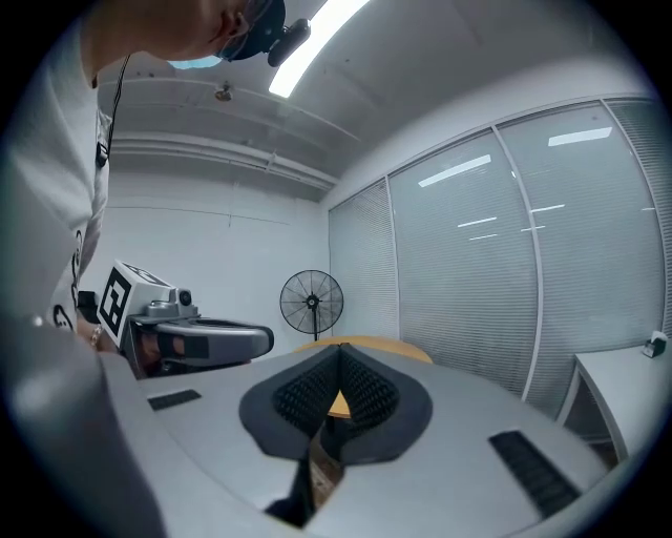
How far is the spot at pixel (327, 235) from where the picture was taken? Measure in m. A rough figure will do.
2.3
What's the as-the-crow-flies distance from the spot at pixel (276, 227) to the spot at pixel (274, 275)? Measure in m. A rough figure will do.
0.6
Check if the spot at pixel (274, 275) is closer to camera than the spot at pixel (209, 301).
No.
